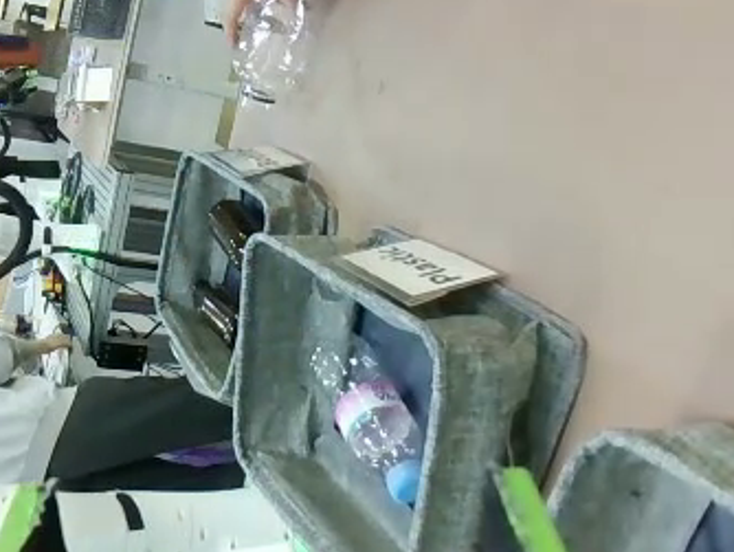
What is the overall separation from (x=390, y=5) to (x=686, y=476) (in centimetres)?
55.5

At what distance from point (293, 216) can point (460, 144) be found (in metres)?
0.216

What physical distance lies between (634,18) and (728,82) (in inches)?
3.54

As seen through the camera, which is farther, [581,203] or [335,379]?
[335,379]

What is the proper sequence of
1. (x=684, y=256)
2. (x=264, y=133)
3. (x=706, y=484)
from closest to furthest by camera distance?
1. (x=706, y=484)
2. (x=684, y=256)
3. (x=264, y=133)

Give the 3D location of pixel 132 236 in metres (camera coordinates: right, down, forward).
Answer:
(-0.705, -0.120, 2.314)

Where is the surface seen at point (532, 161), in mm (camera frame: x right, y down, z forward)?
(118, -79, 545)

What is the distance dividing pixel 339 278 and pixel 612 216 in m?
0.182

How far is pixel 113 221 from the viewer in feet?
7.351

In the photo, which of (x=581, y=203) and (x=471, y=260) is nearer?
(x=581, y=203)

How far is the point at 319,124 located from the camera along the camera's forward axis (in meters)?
0.835

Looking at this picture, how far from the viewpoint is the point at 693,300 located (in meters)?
0.417

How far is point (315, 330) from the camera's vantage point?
27.97 inches

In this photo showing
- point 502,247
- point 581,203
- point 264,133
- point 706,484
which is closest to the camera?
point 706,484

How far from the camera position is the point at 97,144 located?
2140 mm

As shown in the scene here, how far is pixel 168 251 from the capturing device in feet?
3.284

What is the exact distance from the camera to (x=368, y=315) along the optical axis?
69.3 centimetres

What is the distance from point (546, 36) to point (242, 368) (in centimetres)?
37.8

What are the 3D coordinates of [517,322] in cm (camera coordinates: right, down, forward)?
(10.1, 3.1, 52.4)

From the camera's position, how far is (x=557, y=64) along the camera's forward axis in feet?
1.735

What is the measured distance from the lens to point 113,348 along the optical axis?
2339mm

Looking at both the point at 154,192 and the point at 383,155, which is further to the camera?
the point at 154,192

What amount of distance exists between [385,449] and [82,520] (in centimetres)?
52.8
